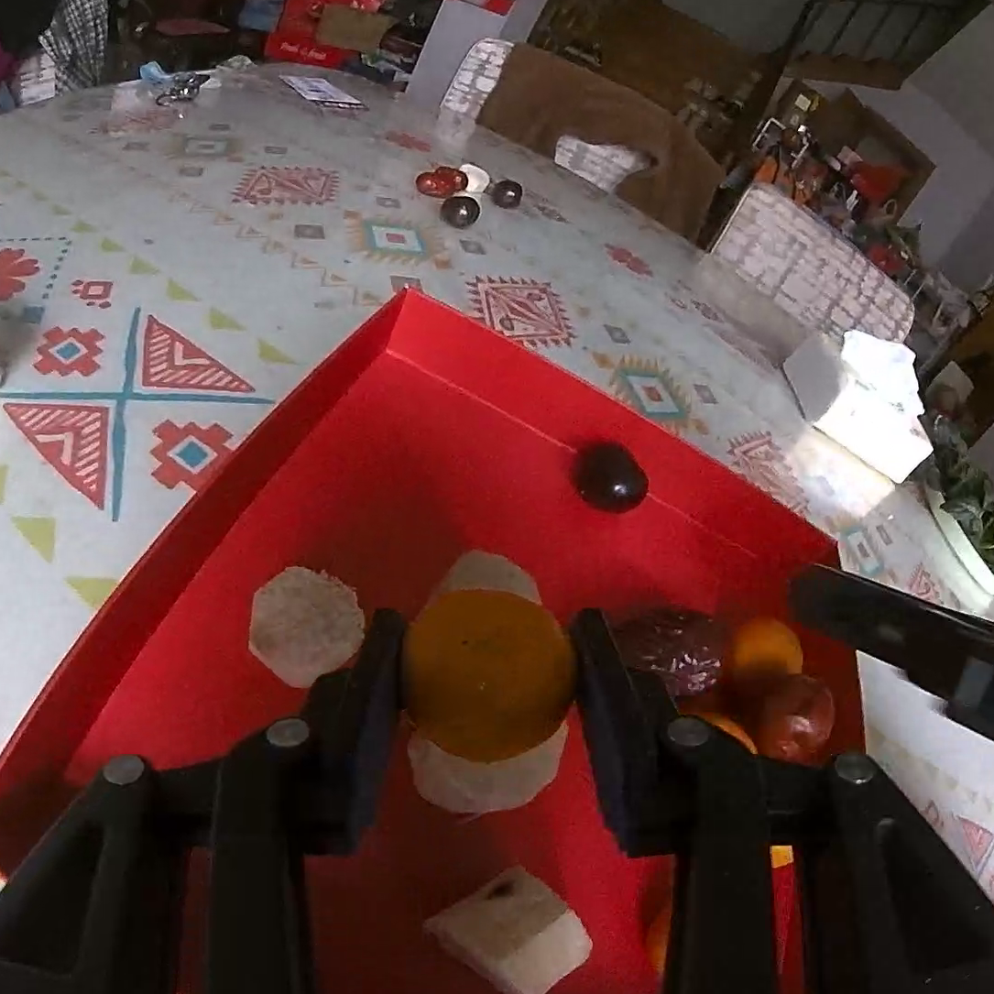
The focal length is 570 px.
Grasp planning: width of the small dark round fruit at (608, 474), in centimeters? 2.6 cm
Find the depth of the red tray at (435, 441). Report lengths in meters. 0.212 m
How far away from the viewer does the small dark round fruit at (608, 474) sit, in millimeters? 213 mm
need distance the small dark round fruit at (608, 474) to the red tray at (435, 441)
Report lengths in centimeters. 6.7 cm
